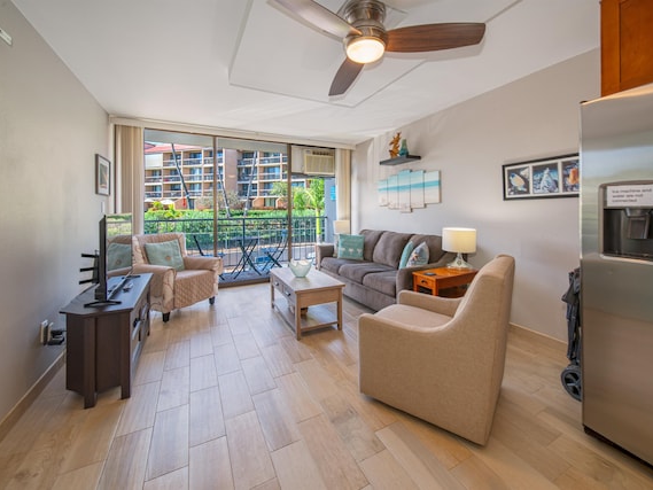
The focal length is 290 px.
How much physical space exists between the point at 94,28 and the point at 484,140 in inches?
139

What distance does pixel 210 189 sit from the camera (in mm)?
4718

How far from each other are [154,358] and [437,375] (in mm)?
2205

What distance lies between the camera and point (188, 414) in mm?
1710

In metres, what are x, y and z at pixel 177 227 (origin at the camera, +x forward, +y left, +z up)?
(4.79, 2.50, 0.29)

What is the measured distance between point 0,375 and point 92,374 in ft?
1.30

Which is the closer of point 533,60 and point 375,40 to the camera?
point 375,40

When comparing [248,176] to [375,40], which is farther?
[248,176]

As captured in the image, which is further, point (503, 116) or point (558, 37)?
point (503, 116)

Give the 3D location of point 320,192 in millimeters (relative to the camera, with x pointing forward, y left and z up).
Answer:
(6008, 122, 1115)

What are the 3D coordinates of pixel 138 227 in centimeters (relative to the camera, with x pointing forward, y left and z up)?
(405, 266, 25)

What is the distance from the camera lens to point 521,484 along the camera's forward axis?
1.24 metres

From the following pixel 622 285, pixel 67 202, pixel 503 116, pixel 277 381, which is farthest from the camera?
pixel 503 116

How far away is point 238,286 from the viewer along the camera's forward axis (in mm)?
4700

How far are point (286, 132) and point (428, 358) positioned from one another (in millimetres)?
4079

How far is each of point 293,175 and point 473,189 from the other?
3.09 metres

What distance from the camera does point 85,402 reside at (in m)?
1.76

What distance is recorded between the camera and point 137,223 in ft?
13.2

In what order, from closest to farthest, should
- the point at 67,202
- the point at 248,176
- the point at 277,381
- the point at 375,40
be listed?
the point at 375,40, the point at 277,381, the point at 67,202, the point at 248,176

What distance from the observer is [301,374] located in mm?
2123

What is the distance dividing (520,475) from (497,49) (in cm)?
277

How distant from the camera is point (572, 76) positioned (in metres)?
2.34

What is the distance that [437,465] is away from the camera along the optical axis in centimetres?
134
